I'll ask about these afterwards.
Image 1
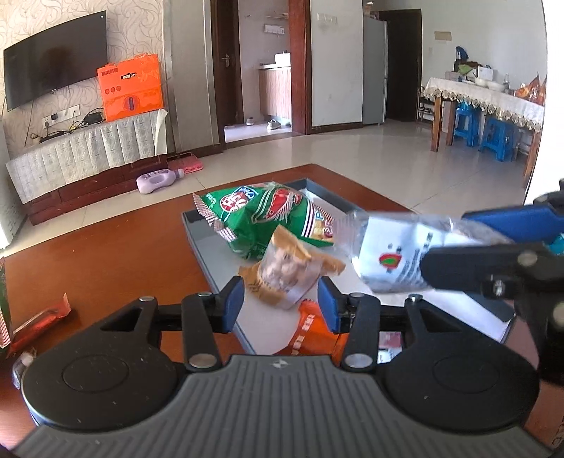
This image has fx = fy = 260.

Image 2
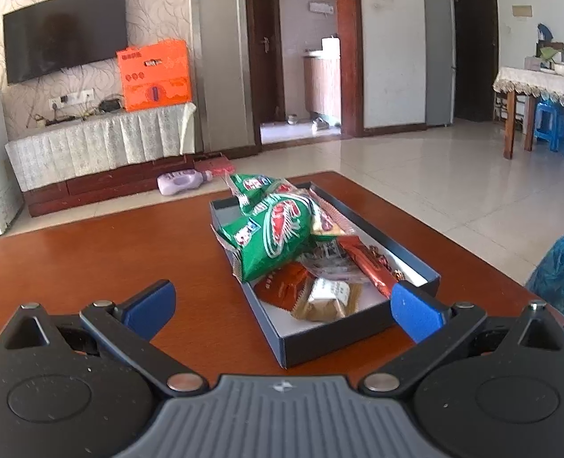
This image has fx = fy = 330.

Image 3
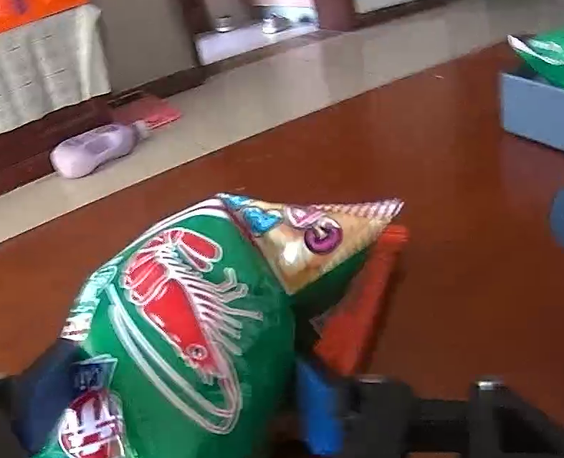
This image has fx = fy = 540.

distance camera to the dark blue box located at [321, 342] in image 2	270mm
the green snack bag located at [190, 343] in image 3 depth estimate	108mm
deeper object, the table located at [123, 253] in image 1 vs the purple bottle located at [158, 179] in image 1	the purple bottle
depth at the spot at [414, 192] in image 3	289mm
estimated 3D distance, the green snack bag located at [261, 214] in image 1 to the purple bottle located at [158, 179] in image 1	1511mm
